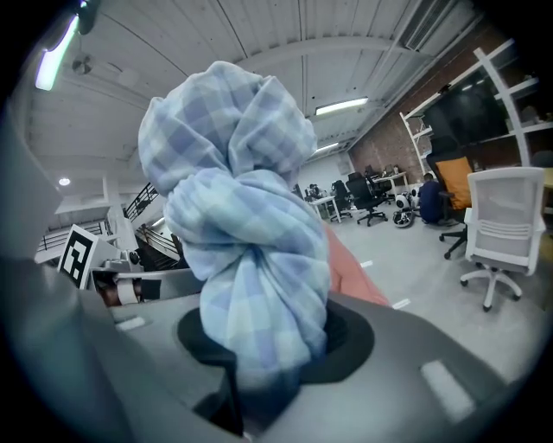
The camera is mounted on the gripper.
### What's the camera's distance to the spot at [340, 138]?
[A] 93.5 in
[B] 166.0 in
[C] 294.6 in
B

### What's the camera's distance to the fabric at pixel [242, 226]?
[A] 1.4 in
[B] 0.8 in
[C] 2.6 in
C

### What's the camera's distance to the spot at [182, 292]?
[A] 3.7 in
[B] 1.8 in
A

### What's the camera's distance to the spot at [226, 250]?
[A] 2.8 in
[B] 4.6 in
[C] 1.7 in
A

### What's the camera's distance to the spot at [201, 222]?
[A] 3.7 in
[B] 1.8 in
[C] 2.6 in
C

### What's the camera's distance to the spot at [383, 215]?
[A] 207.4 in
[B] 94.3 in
B

